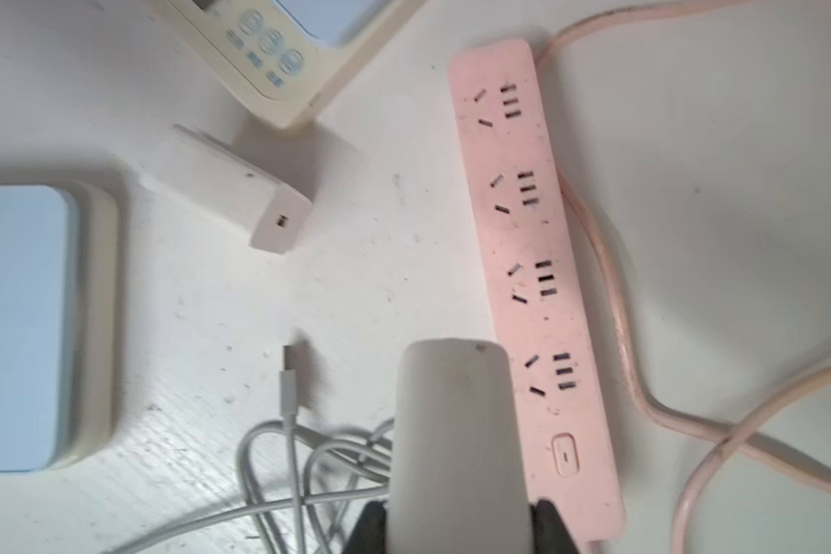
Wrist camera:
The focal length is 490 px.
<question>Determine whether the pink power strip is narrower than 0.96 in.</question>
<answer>nope</answer>
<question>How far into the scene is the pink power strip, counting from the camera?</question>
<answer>roughly 9.1 in</answer>
